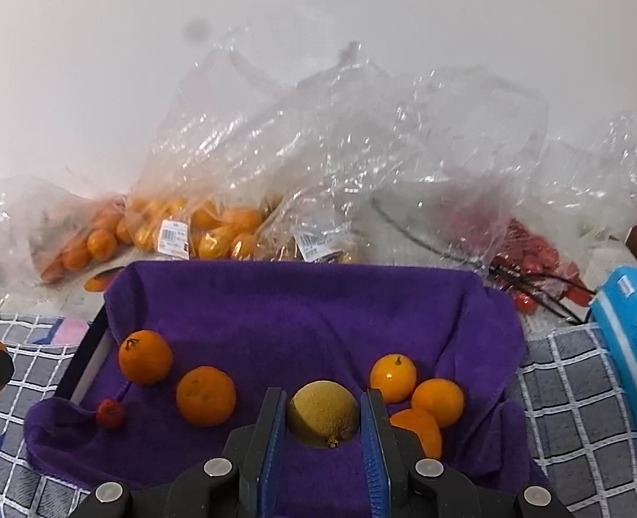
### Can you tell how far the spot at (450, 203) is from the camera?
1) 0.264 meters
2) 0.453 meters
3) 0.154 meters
1)

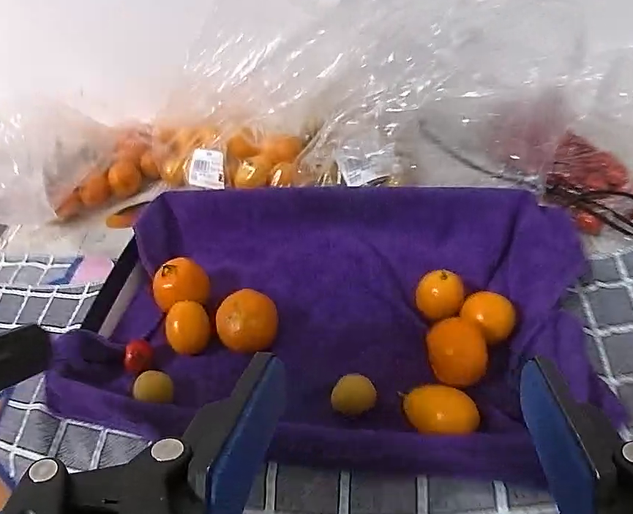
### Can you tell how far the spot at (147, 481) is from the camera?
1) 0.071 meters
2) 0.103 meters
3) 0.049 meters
1)

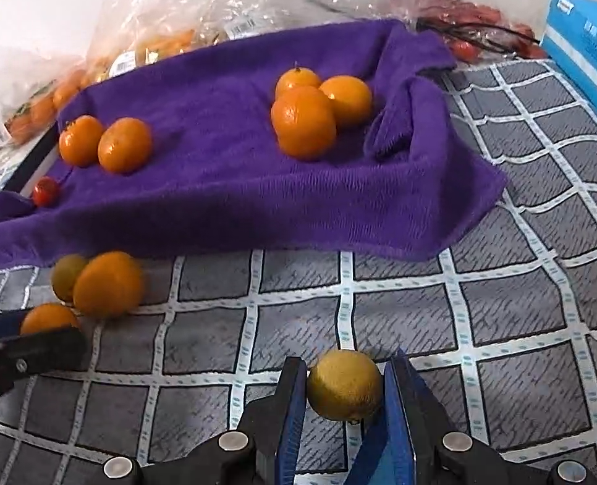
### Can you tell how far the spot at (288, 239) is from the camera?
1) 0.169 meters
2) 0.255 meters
1)

